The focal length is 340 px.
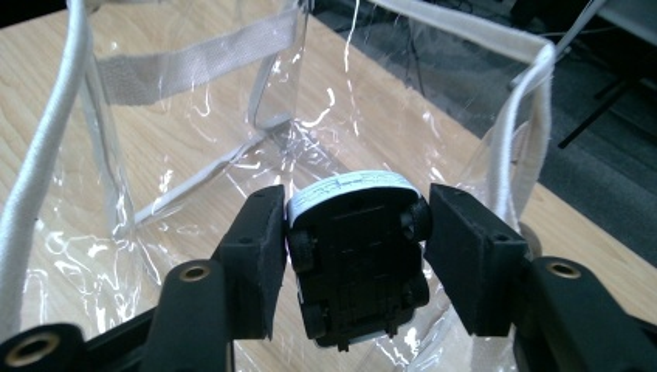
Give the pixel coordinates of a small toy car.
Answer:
(357, 264)

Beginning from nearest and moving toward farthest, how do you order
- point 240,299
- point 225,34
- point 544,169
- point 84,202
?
point 240,299 → point 225,34 → point 84,202 → point 544,169

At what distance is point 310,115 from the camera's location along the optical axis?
365mm

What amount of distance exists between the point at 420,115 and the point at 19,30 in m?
0.459

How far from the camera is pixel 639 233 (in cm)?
117.7

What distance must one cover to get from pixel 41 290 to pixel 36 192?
22.4cm

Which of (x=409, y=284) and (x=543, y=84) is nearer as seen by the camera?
(x=409, y=284)

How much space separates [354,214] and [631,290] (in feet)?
1.203

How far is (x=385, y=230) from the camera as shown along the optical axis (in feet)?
0.315

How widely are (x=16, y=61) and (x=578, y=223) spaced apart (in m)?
0.608

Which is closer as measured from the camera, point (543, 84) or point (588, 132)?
point (543, 84)

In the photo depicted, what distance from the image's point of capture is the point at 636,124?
1.470m

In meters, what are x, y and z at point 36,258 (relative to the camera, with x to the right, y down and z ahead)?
(-0.224, 0.055, 0.257)

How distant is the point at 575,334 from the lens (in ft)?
0.166

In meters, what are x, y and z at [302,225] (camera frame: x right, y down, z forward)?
(-0.007, 0.011, 0.092)

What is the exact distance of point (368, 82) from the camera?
0.403m

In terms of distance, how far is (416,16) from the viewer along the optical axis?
0.220 metres

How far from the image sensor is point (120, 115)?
0.330 meters
